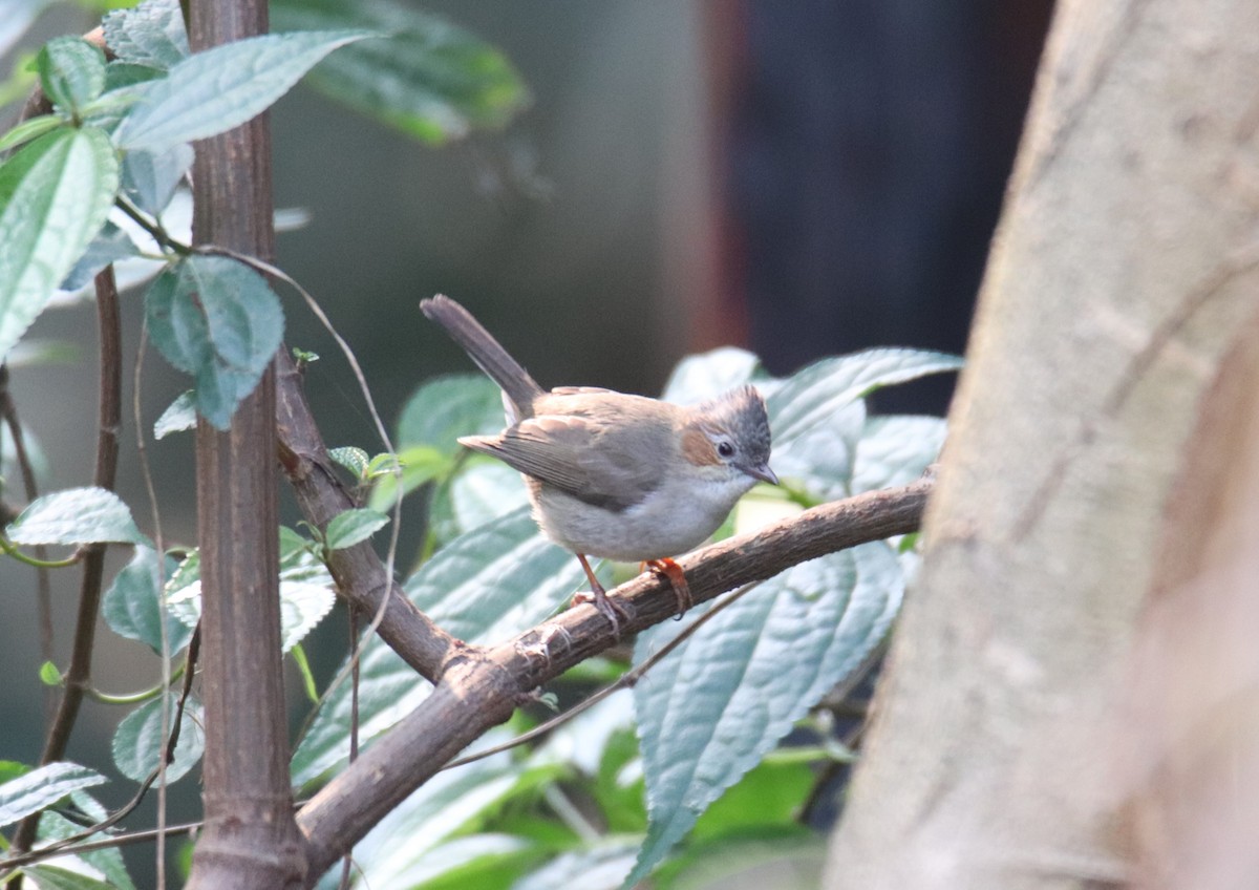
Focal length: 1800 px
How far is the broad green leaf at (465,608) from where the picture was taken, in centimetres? 50.3
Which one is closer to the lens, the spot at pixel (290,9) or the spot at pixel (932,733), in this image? spot at pixel (932,733)
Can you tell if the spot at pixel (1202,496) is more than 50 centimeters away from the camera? nope
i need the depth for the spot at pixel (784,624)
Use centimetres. 47.9
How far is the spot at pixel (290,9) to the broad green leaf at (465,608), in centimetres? 25.4
